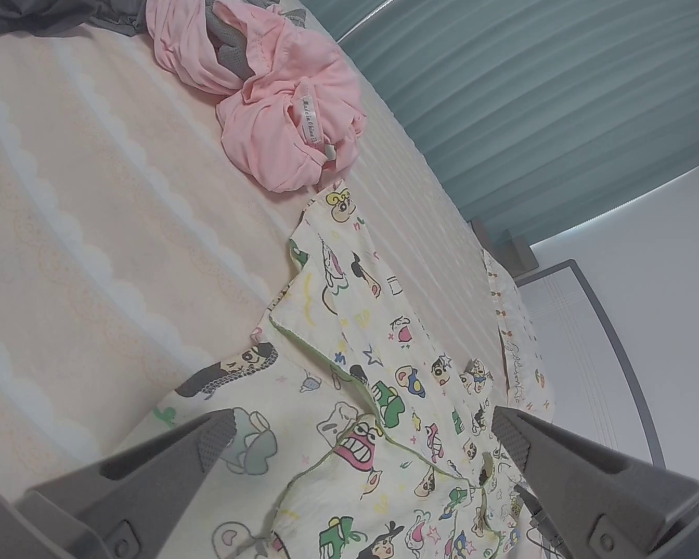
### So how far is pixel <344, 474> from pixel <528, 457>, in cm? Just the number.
17.4

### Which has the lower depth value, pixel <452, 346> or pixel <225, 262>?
pixel <225, 262>

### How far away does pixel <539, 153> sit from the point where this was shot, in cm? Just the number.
120.1

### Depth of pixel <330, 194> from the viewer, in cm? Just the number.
30.5

